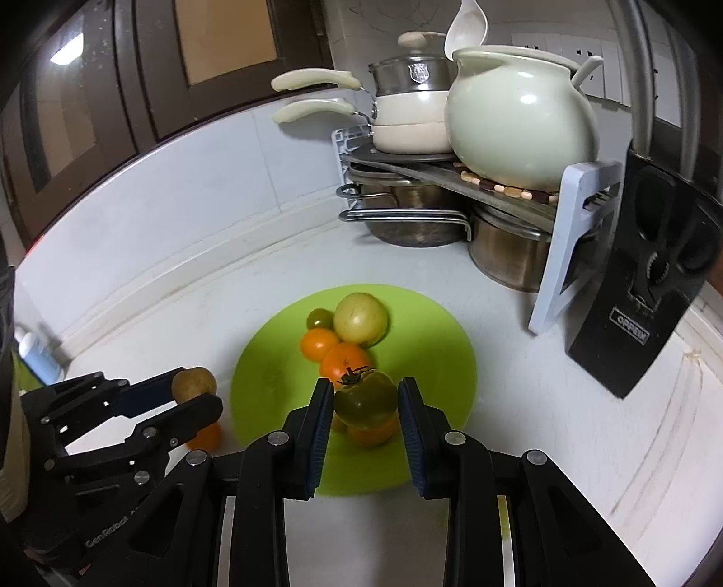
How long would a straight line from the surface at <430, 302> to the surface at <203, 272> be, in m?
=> About 0.394 m apart.
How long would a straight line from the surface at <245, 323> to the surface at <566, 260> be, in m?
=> About 0.349 m apart.
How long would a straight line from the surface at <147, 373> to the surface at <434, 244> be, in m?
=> About 0.446 m apart.
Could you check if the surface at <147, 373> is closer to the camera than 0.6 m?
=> Yes
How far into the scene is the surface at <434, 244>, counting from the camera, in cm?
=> Looks like 38.5 cm.
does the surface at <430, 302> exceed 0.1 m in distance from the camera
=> Yes
